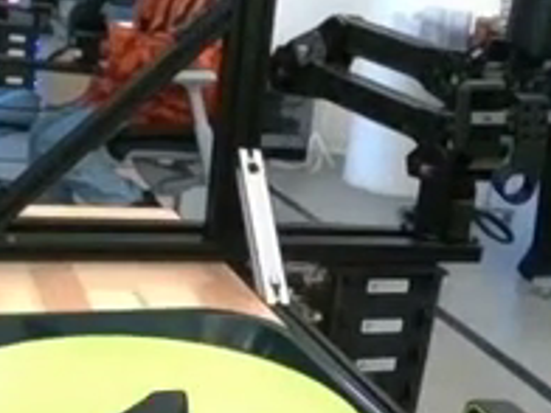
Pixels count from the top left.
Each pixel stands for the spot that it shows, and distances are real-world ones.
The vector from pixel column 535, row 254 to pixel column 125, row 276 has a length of 304.6cm.
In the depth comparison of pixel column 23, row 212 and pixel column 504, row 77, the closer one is pixel column 23, row 212.
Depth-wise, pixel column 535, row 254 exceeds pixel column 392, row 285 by 264.6cm.
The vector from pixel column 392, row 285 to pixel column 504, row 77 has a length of 24.4cm.
